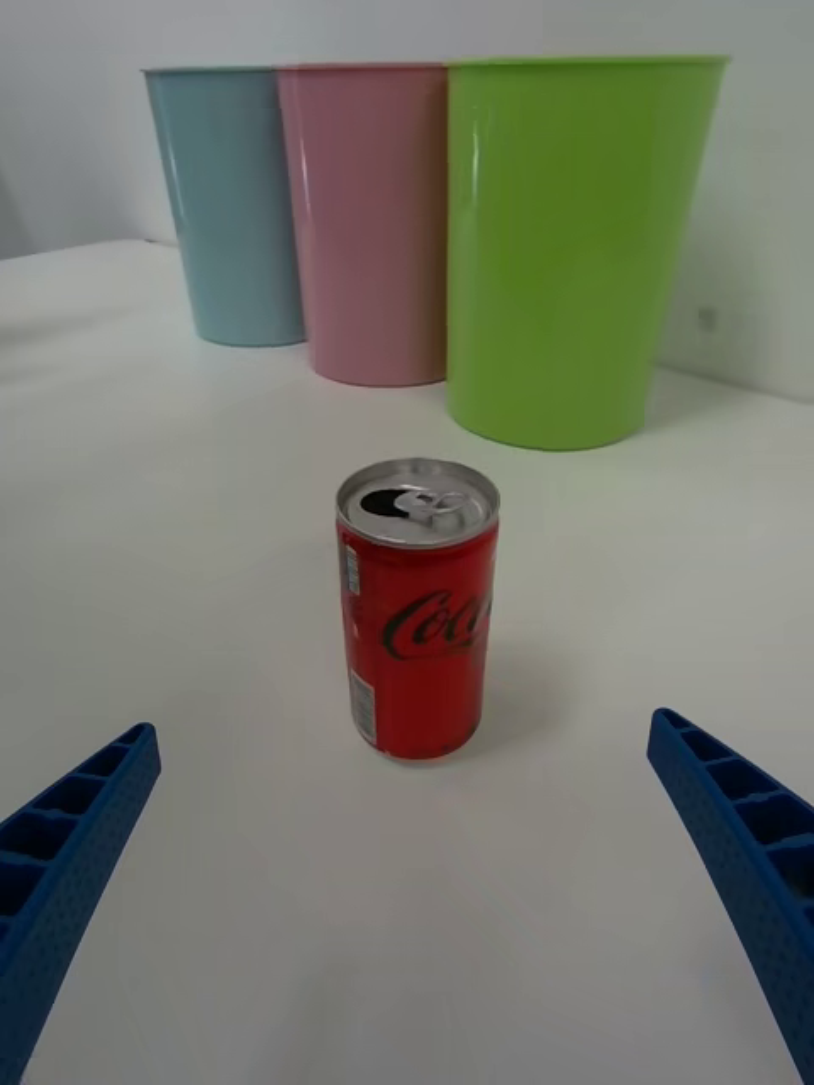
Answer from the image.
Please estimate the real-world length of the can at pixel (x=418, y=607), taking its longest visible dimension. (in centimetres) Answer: My estimate is 11.1 centimetres.
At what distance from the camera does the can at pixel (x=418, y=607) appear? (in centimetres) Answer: That's 20.6 centimetres.
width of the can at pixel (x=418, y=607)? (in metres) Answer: 0.050 metres or so.
